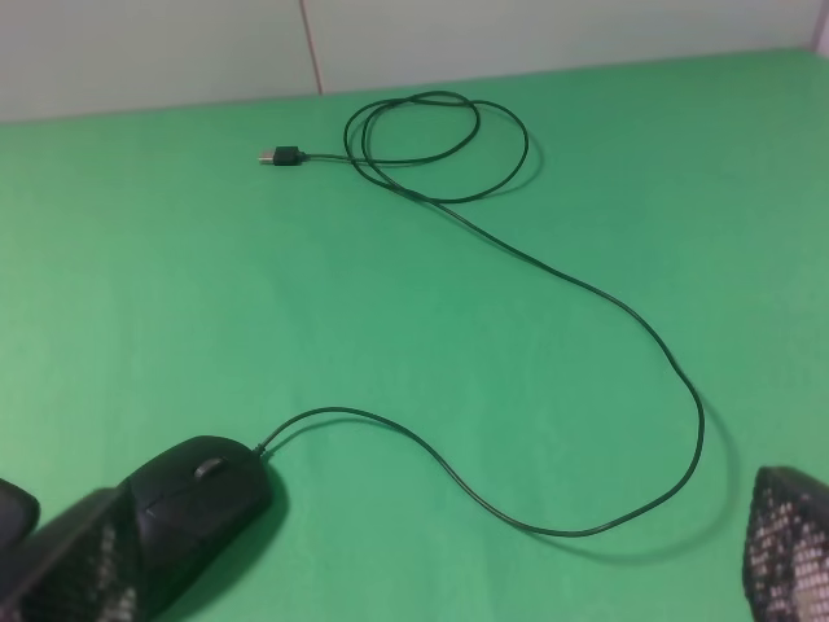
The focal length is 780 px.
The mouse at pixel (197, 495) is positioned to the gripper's left.
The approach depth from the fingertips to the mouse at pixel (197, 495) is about 22.2 cm.
